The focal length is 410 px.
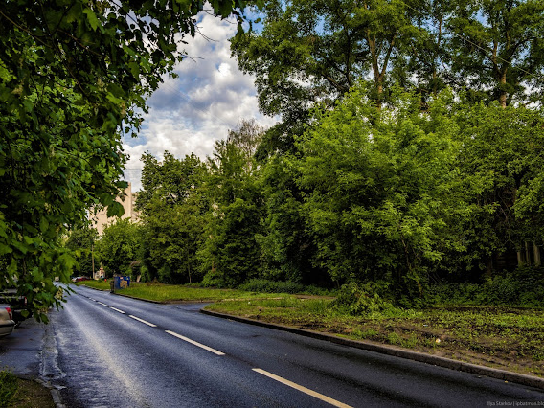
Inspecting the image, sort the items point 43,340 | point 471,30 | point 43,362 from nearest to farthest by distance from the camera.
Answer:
point 43,362 → point 43,340 → point 471,30

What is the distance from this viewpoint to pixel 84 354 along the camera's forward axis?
372 inches

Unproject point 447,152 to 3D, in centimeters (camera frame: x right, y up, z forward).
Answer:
(629, 183, 1466)

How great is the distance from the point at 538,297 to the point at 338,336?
1228 centimetres

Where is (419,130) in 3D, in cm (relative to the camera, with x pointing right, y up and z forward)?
(513, 254, 1418)

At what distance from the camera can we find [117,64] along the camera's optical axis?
9.66 feet

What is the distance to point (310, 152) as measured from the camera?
2272 cm

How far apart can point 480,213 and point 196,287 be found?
27.2 metres

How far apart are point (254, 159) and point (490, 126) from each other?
1881 centimetres

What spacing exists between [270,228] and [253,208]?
16.2ft

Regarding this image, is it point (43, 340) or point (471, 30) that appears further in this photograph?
point (471, 30)

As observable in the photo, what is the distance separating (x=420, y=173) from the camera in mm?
13831

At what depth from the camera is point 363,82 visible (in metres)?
18.9

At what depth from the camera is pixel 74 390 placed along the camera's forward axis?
6472 mm

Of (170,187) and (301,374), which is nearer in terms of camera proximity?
(301,374)

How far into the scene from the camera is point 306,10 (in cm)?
2909

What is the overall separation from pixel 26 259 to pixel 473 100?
106 ft

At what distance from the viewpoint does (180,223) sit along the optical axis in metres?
45.3

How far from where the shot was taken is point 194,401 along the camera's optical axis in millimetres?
5694

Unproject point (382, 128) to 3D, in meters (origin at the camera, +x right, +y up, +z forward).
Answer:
(4.08, 2.78, 15.07)

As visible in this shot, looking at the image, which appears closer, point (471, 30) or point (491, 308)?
point (491, 308)

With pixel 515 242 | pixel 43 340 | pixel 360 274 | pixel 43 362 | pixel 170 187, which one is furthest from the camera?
pixel 170 187

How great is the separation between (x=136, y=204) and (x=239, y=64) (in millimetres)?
38240
